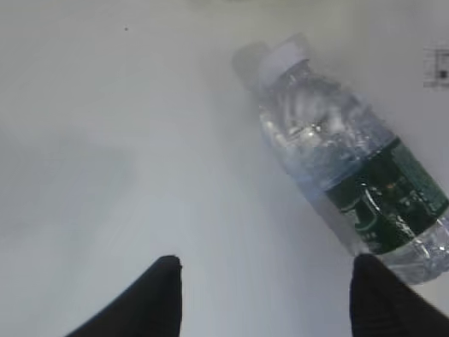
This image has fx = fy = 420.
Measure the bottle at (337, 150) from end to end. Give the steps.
Real size ~ 20.3 cm
Edges: (250, 44), (439, 274)
Size in pixels = sqrt((439 - 250)**2 + (274 - 44)**2) = 298 px
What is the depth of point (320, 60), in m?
0.32
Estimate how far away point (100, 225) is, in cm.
29.4
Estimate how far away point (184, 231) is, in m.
0.30
